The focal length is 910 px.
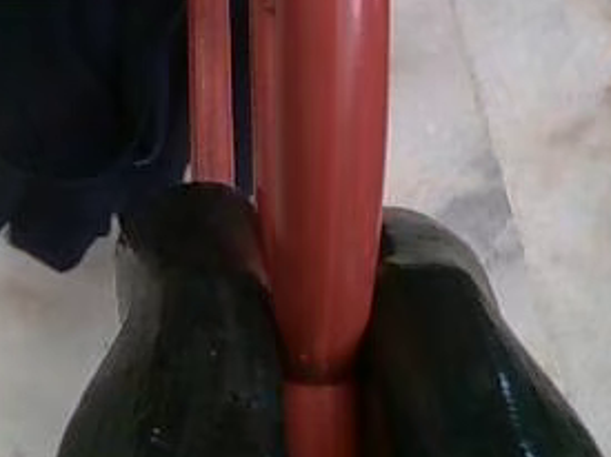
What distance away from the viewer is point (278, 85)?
0.068 m

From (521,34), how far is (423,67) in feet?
0.442

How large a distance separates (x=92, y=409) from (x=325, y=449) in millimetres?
18

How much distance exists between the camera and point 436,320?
2.74 inches

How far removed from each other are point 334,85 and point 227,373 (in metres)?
0.022

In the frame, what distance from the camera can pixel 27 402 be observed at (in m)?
0.756

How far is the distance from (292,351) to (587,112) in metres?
1.003

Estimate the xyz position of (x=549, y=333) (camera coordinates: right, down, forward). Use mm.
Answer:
(233, 101, 913)

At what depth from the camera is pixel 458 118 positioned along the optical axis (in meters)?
0.971

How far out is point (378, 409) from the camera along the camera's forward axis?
2.70 inches

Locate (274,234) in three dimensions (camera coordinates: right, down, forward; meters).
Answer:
(-0.003, 0.000, 0.071)

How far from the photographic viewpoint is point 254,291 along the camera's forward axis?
0.234ft

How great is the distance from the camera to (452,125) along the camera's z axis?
3.165 feet

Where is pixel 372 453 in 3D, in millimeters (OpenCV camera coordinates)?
(5, 17, 69)

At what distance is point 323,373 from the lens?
72 millimetres

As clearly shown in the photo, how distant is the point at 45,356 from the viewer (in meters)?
0.772
